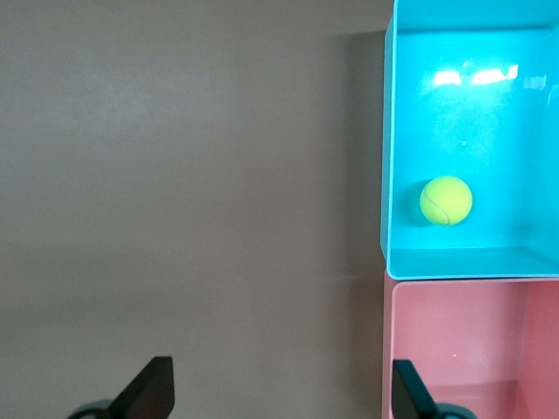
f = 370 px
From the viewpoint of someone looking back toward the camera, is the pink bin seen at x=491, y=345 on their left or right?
Left.

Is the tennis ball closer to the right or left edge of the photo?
Right.

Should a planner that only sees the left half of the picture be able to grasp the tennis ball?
No.

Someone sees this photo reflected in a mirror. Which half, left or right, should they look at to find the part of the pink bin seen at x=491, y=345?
Left.

